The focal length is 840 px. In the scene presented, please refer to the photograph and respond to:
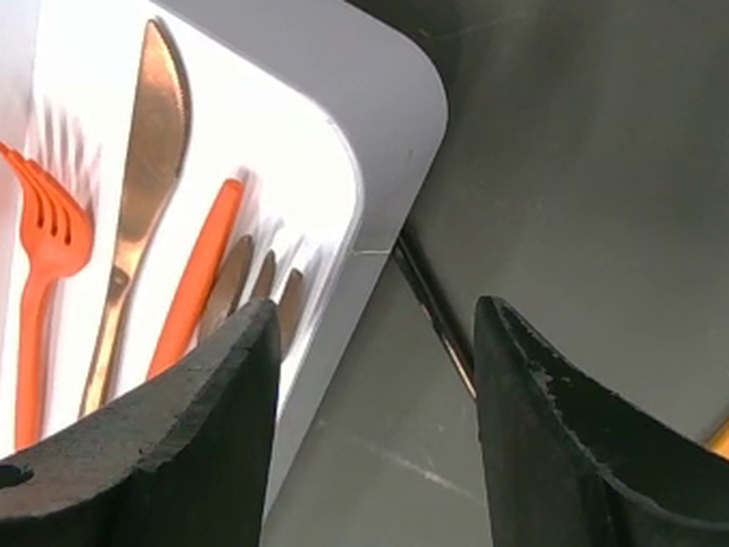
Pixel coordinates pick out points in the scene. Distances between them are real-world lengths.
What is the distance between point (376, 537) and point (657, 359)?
0.107 meters

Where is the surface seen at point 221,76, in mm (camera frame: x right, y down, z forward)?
(-31, -43, 182)

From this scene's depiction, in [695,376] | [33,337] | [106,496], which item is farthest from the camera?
[33,337]

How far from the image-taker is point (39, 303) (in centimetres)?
24.3

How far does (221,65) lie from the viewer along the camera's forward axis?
181 millimetres

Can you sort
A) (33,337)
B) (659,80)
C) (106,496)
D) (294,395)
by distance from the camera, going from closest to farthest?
(106,496) → (659,80) → (294,395) → (33,337)

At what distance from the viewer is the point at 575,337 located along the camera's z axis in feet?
0.603

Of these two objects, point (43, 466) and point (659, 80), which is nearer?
point (43, 466)

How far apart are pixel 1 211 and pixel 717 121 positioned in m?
0.180

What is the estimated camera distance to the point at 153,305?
22.9cm

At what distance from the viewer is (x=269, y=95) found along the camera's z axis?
0.590ft

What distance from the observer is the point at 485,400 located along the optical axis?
0.428 feet

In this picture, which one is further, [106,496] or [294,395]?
[294,395]

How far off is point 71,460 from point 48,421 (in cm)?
22.0

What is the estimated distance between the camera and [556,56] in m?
0.155

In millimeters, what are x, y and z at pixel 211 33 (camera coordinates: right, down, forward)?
(-25, -39, 135)

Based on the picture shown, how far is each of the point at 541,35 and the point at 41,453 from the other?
0.113m

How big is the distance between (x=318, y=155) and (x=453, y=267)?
3.9cm

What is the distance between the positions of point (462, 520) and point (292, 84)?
0.462 ft

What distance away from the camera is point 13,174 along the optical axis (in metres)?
0.222

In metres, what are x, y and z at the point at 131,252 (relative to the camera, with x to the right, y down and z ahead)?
(-0.060, -0.006, 0.221)

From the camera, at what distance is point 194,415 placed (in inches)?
3.71

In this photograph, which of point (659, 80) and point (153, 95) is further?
point (153, 95)
